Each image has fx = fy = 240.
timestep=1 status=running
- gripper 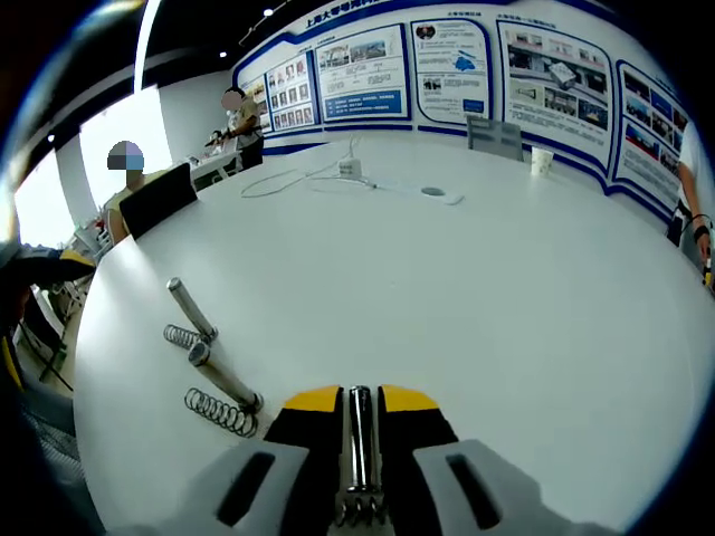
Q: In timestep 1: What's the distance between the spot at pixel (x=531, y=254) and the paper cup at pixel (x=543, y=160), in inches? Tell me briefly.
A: approx 19.8 inches
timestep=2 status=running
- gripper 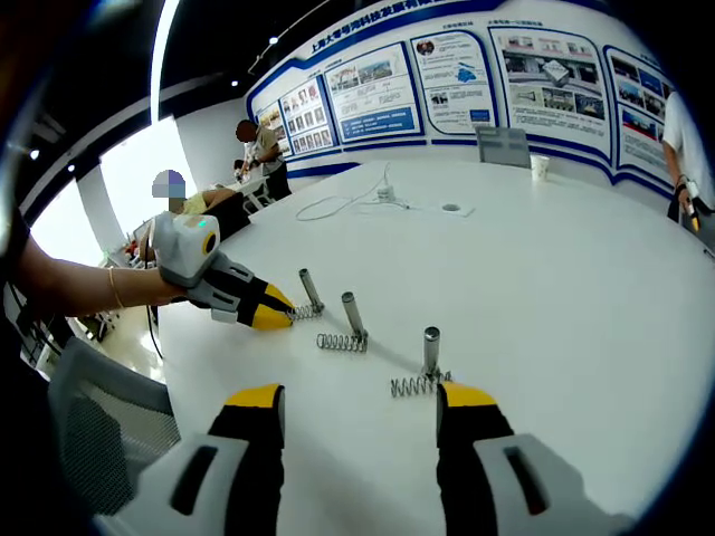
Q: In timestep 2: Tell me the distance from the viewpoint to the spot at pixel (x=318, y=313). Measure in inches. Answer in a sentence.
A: The depth is 11.2 inches.
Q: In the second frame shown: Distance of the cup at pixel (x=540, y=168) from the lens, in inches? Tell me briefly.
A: Maybe 21.3 inches.
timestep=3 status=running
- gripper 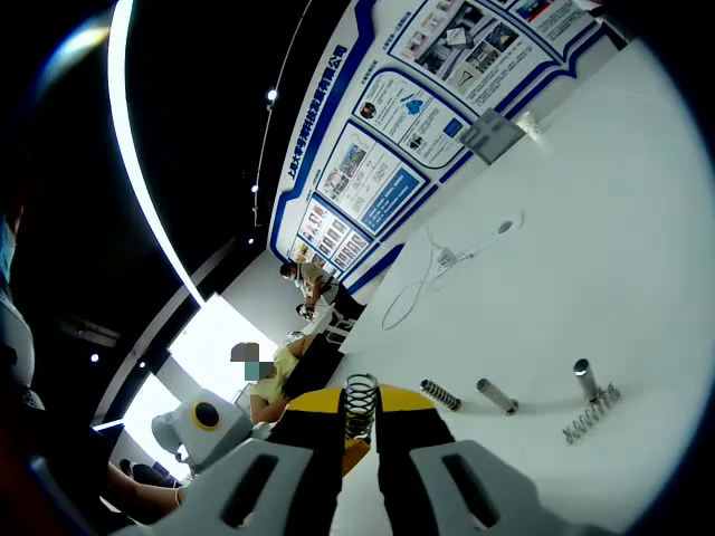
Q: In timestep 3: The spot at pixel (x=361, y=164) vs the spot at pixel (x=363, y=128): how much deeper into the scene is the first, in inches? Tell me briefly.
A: Just about 14.1 inches.
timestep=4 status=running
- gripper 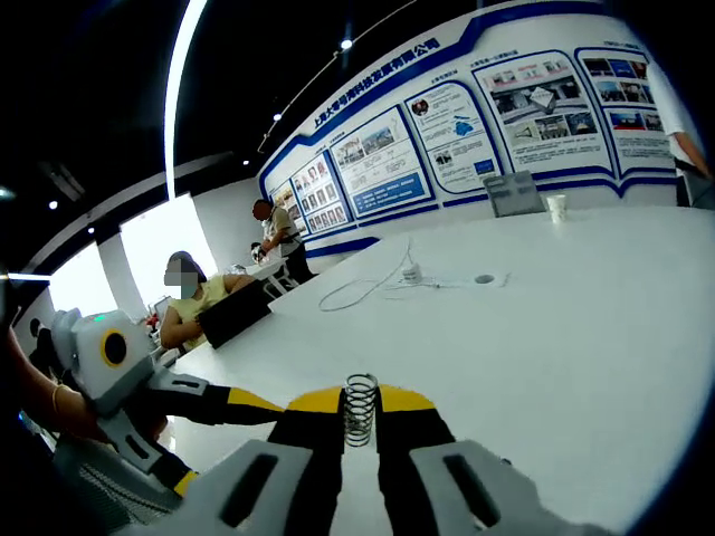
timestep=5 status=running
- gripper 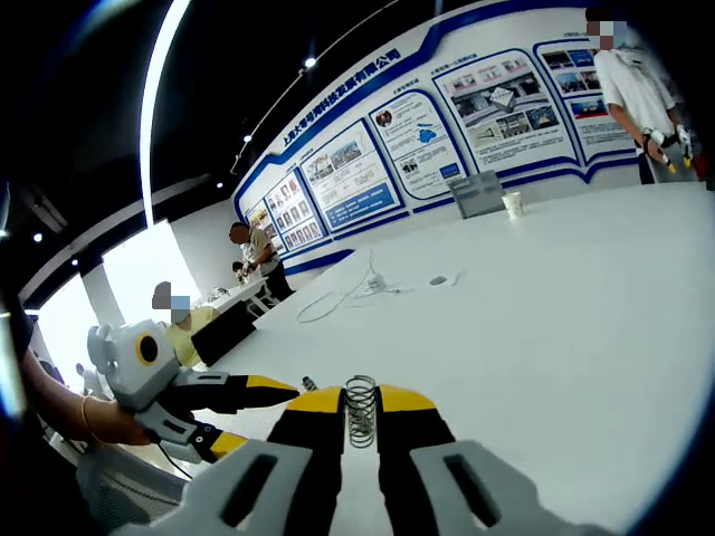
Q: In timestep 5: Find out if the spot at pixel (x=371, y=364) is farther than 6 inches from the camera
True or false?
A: True
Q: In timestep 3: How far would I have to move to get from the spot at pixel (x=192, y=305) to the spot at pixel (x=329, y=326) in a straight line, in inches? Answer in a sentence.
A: It's about 136.1 inches.
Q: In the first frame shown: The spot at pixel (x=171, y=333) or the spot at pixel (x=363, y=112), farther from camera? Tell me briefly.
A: The spot at pixel (x=363, y=112), by depth.
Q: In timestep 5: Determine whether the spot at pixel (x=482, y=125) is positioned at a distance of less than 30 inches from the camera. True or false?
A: False
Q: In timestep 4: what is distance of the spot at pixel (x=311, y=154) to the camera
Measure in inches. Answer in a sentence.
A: It's 121.8 inches away.
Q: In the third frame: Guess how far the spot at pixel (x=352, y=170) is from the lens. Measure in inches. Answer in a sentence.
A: It's about 100.4 inches away.
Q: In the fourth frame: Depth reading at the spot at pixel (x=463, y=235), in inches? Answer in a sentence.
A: The depth is 31.1 inches.
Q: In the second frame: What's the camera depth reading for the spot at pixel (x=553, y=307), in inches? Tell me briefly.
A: 8.0 inches from the camera.
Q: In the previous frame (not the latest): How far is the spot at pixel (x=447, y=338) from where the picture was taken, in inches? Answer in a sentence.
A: It's about 12.0 inches away.
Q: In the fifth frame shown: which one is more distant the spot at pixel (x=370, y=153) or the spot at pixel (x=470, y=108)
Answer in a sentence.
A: The farther one is the spot at pixel (x=370, y=153).
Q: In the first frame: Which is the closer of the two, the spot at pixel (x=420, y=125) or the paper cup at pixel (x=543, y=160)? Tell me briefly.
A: Going with the paper cup at pixel (x=543, y=160).
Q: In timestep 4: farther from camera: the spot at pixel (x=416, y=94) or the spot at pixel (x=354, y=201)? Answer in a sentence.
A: The spot at pixel (x=354, y=201) sits farther back.
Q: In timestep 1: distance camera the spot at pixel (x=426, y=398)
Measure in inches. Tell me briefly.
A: Around 3.4 inches.
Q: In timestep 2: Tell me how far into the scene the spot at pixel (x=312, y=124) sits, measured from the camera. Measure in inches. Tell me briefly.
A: Estimated at 112.4 inches.
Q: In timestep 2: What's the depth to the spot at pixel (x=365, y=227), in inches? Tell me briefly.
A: Roughly 18.4 inches.
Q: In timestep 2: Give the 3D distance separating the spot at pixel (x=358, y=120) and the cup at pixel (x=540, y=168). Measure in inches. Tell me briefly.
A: Approximately 96.7 inches.
